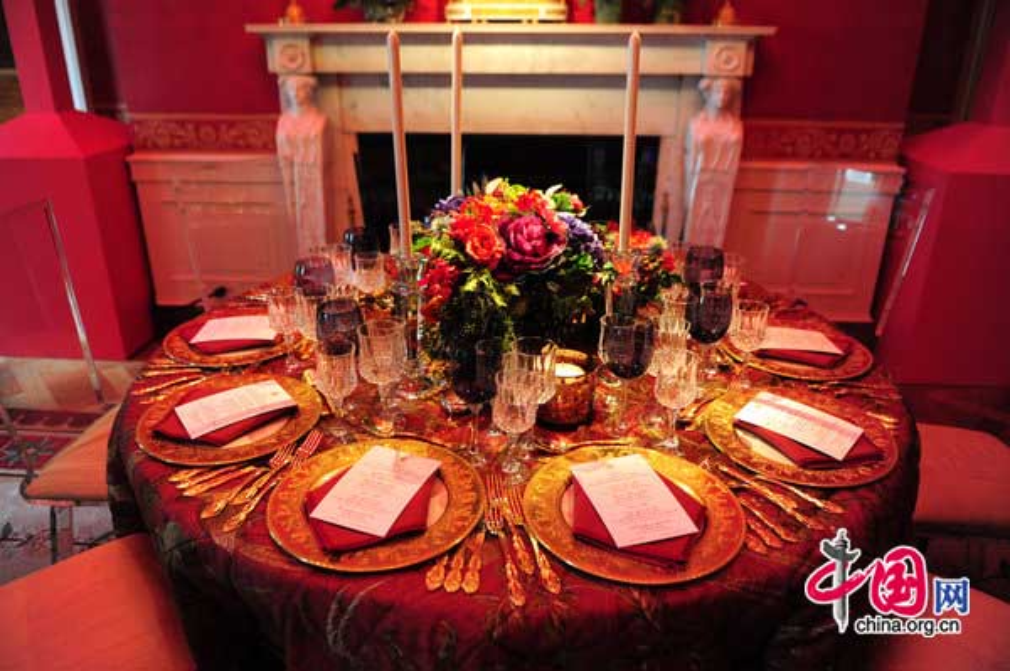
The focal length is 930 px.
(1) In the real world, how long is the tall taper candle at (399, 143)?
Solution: It measures roughly 39.9 cm.
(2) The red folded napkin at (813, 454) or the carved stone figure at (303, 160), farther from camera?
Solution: The farther one is the carved stone figure.
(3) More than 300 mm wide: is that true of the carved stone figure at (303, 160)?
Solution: no
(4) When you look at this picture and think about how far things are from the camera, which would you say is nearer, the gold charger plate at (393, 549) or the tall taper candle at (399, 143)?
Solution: The closer one is the gold charger plate.
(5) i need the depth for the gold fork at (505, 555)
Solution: Maybe 128.9 cm.
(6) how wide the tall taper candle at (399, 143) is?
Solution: I'd estimate 2.4 cm.
